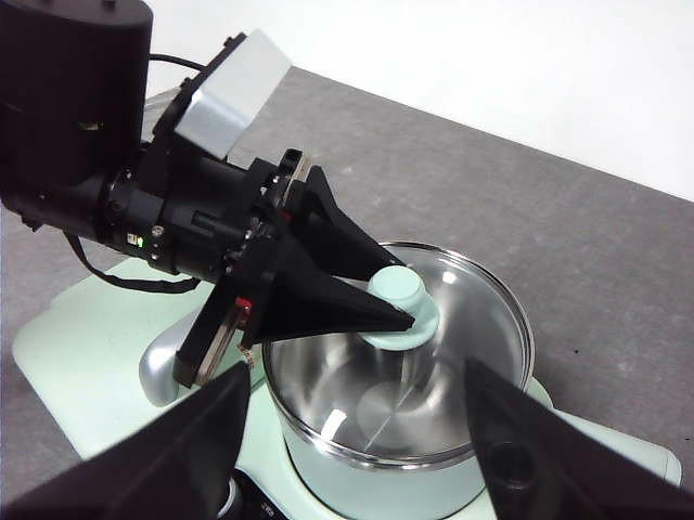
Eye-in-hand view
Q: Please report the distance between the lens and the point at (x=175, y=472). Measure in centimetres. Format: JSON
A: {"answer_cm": 8.3}
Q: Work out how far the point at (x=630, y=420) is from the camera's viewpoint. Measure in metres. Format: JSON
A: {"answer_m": 0.396}
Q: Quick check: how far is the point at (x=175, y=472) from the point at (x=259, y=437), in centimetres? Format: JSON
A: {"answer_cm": 27.6}
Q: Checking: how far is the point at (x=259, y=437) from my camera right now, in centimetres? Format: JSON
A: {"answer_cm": 34.2}
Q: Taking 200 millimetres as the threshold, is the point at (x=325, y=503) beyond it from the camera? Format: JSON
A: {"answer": true}
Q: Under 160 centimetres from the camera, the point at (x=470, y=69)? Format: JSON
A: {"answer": true}
